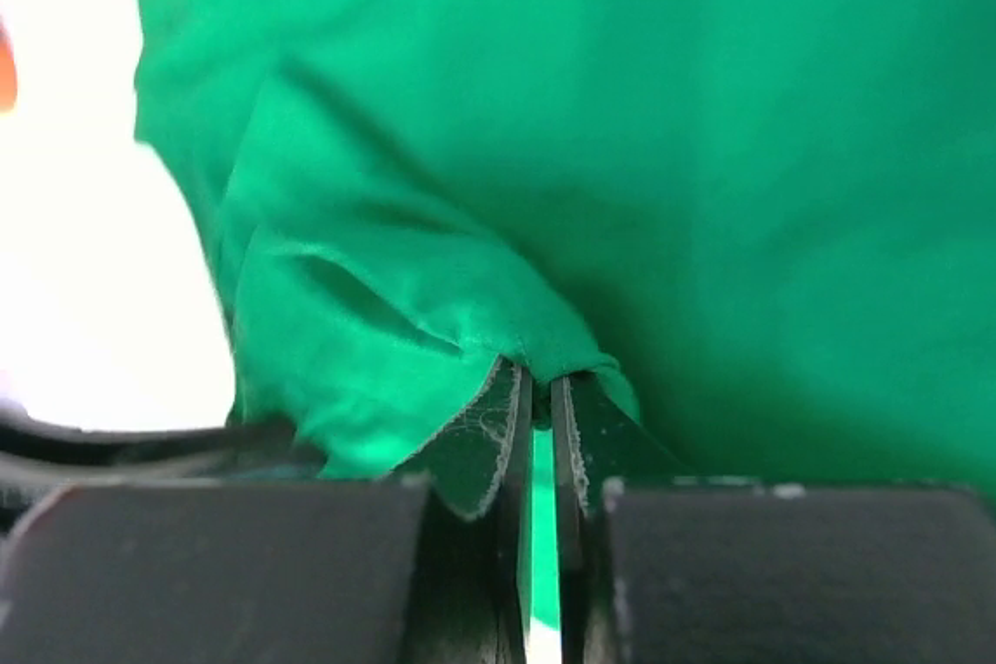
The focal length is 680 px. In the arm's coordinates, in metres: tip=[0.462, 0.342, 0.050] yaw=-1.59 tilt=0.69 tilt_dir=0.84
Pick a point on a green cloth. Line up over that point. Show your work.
Green cloth: pixel (736, 120)
Going straight down, the gripper lands at: (610, 294)
Error right in the image ≈ 0.027 m
Error up in the image ≈ 0.048 m
Image right, in the arm's axes = (cos(yaw), sin(yaw)) = (cos(-1.59), sin(-1.59)) = (-0.019, -1.000)
Image up, in the arm's axes = (-sin(yaw), cos(yaw)) = (1.000, -0.019)
Move = error right × image right + error up × image up = 0.027 × (-0.019, -1.000) + 0.048 × (1.000, -0.019) = (0.047, -0.028) m
Goal = tip + move = (0.462, 0.342) + (0.047, -0.028) = (0.509, 0.314) m
Length of the move = √(0.047² + (-0.028)²) = 0.055 m
Lined up before moving (within 0.02 m)? 0.055 ≥ 0.02, so no
